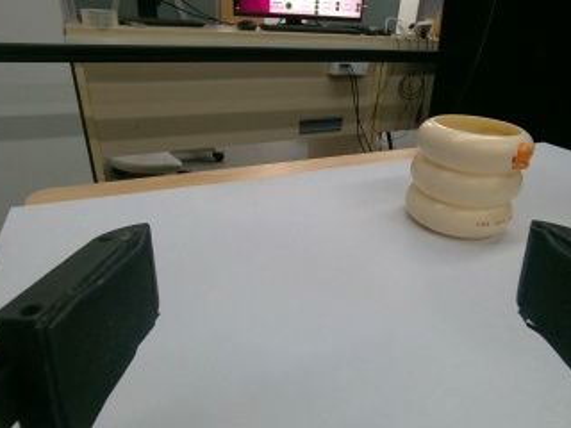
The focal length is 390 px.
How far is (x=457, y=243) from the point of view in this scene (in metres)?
0.357

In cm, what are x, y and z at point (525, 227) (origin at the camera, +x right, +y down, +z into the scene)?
(24.8, 1.4, 39.1)

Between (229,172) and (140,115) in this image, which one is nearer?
(229,172)

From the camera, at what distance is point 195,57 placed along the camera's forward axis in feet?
3.546

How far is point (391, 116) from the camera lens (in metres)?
1.801

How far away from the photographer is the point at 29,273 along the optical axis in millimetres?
294

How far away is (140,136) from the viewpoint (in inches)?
55.83

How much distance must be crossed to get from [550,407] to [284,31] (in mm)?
1686

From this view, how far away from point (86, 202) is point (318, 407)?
32.2 cm

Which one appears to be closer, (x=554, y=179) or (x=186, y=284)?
(x=186, y=284)

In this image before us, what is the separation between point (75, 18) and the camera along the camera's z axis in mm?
1342

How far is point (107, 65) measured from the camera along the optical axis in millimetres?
1266

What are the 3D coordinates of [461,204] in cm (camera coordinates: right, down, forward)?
(15.9, -0.9, 34.4)

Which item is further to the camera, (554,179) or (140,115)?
(140,115)

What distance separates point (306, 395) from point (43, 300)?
175 millimetres

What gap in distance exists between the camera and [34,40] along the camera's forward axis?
3.800 ft

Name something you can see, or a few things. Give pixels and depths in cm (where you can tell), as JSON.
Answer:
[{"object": "lit monitor screen", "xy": [298, 9]}, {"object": "cream ringed ceramic holder", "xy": [464, 175], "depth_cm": 33.4}]

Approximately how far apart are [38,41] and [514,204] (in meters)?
1.328
